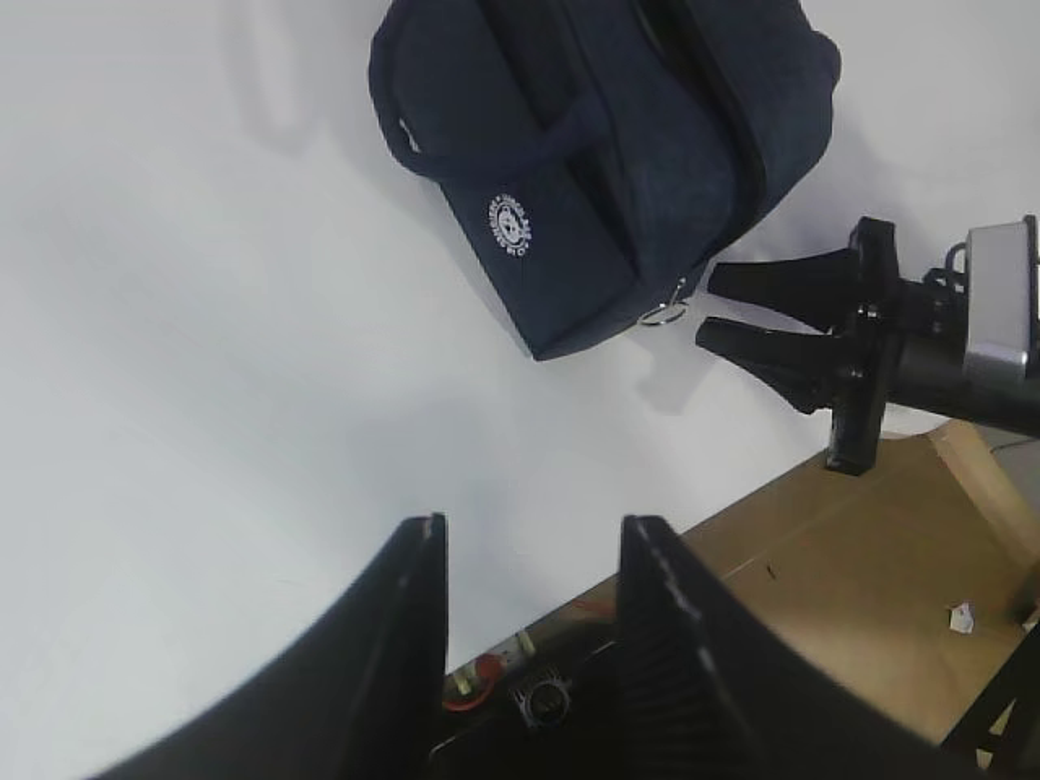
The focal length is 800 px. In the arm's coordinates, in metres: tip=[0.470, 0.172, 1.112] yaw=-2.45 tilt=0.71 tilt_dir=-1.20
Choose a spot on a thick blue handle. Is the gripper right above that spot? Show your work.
Thick blue handle: pixel (582, 125)
Going straight down, the gripper lands at: (364, 609)
Error right in the image: about 0.059 m
Error up in the image: about 0.182 m
Image right, in the arm's axes = (cos(yaw), sin(yaw)) = (cos(-2.45), sin(-2.45)) = (-0.770, -0.638)
Image up, in the arm's axes = (-sin(yaw), cos(yaw)) = (0.638, -0.770)
Move = error right * image right + error up * image up = 0.059 * (-0.770, -0.638) + 0.182 * (0.638, -0.770) = (0.071, -0.178) m
Goal = tip + move = (0.470, 0.172) + (0.071, -0.178) = (0.541, -0.006) m
Length of the move = sqrt(0.071^2 + (-0.178)^2) = 0.192 m
Lined up (within 0.02 m)? 0.192 >= 0.02, so no
